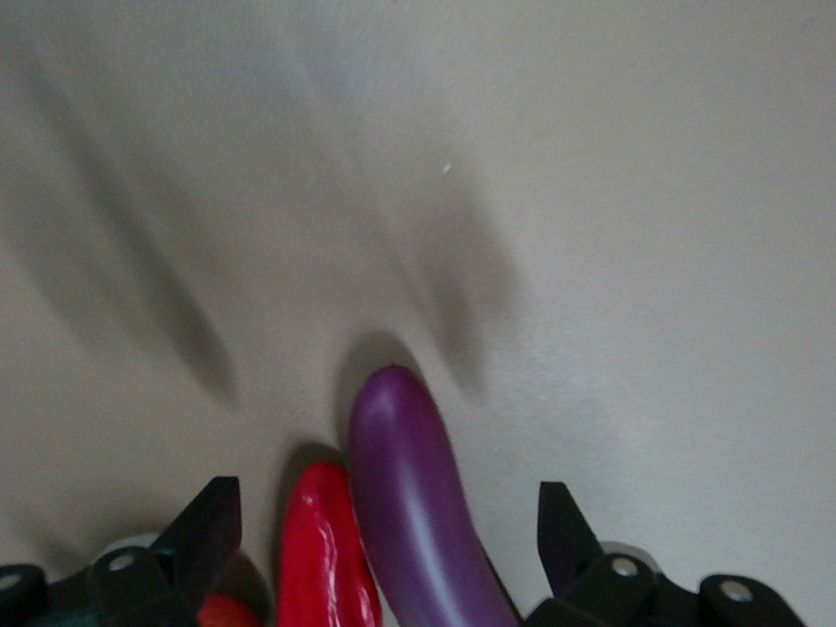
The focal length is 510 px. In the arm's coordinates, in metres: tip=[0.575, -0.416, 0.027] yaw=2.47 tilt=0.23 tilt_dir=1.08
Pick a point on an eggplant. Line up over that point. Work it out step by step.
Eggplant: at (416, 510)
Where the gripper would land: (390, 510)
Offset right in the picture ~ 0.009 m
Offset up in the picture ~ 0.003 m
Picture right, in the arm's axes = (cos(yaw), sin(yaw)) = (cos(2.47), sin(2.47)) = (-0.783, 0.622)
Picture up, in the arm's axes = (-sin(yaw), cos(yaw)) = (-0.622, -0.783)
Move = offset right * picture right + offset up * picture up = 0.009 * (-0.783, 0.622) + 0.003 * (-0.622, -0.783) = (-0.009, 0.003) m
New position = tip + move = (0.575, -0.416) + (-0.009, 0.003) = (0.566, -0.413) m
Length of the move = sqrt((-0.009)**2 + 0.003**2) = 0.009 m
Already lined up (within 0.02 m)? 0.009 < 0.02, so yes
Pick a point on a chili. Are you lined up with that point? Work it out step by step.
Chili: at (325, 549)
Where the gripper would land: (390, 510)
Offset right in the picture ~ -0.023 m
Offset up in the picture ~ -0.018 m
Picture right, in the arm's axes = (cos(yaw), sin(yaw)) = (cos(2.47), sin(2.47)) = (-0.783, 0.622)
Picture up, in the arm's axes = (-sin(yaw), cos(yaw)) = (-0.622, -0.783)
Move = offset right * picture right + offset up * picture up = -0.023 * (-0.783, 0.622) + (-0.018) * (-0.622, -0.783) = (0.029, 0.000) m
New position = tip + move = (0.575, -0.416) + (0.029, 0.000) = (0.604, -0.416) m
Length of the move = sqrt(0.029**2 + 0.000**2) = 0.029 m
Lined up (within 0.02 m)? 0.029 >= 0.02, so no
